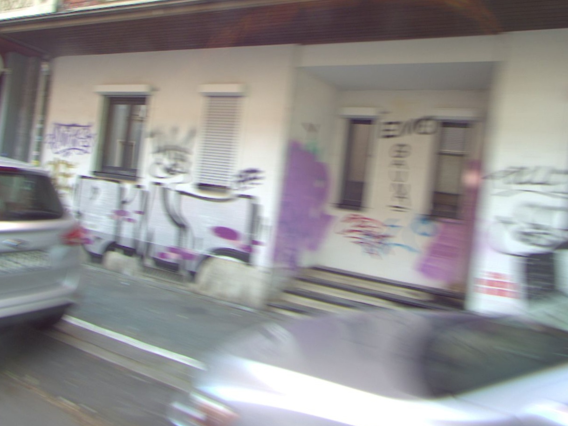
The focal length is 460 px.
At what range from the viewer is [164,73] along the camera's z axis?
704 cm

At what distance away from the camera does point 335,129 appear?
22.5 ft

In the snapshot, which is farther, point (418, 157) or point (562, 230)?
point (418, 157)

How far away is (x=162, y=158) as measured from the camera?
23.0 feet

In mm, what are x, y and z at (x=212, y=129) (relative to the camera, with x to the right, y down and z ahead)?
(-1028, -1144, 6535)

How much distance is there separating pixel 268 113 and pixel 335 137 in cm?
121

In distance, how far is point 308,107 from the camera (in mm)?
6332

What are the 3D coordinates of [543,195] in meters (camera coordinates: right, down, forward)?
(2.60, -0.17, 4.67)

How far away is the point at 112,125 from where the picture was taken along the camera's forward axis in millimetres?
7719

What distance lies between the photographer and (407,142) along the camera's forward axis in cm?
646

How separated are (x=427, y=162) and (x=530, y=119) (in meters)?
1.71

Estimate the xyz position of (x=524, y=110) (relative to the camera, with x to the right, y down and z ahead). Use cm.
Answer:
(247, -102, 477)

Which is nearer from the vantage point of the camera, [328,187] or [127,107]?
[328,187]

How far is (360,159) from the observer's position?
426 inches

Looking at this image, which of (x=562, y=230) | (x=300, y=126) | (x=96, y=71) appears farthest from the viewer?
(x=96, y=71)

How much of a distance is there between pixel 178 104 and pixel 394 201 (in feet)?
11.4

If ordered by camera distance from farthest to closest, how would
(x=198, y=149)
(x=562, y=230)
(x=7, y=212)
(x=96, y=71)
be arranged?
1. (x=96, y=71)
2. (x=198, y=149)
3. (x=562, y=230)
4. (x=7, y=212)

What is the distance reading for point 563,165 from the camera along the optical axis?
15.1 ft

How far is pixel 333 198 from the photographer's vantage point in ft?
22.7

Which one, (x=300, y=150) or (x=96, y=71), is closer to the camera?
(x=300, y=150)

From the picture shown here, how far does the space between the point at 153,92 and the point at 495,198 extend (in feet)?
16.6

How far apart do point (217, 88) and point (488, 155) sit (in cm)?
360

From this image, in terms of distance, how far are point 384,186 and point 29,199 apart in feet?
15.0
